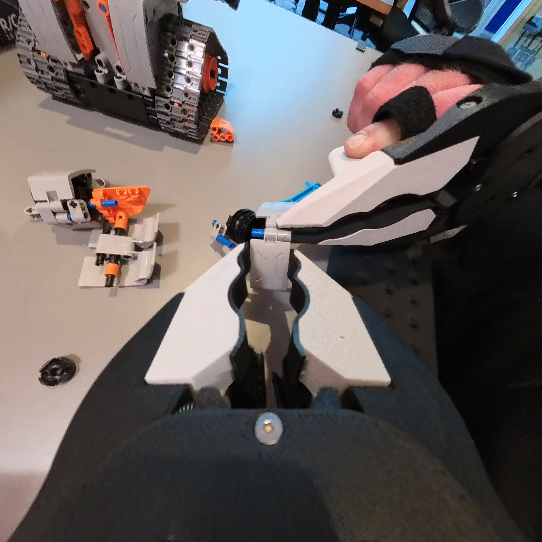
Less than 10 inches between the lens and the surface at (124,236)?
yes
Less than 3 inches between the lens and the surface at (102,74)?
no
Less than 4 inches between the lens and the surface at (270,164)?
no
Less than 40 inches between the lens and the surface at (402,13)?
no
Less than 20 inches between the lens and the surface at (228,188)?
yes
